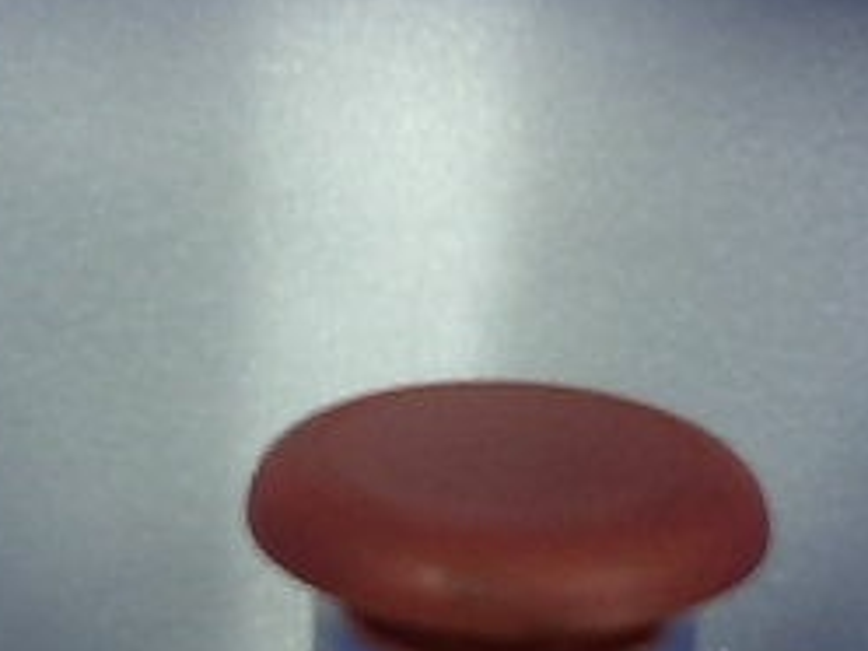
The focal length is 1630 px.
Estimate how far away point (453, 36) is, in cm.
16.2
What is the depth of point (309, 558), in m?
0.13
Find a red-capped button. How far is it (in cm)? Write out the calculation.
Position in the image: (498, 526)
Opposite edges: (253, 528), (768, 528)
Size in the image = 768 - 253 = 515 px
Physical size ≈ 4.2 cm
Distance from the camera = focal length × physical size / size in the image = 1630 × 4.2 / 515 = 13.3 cm
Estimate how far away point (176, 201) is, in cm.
16.5
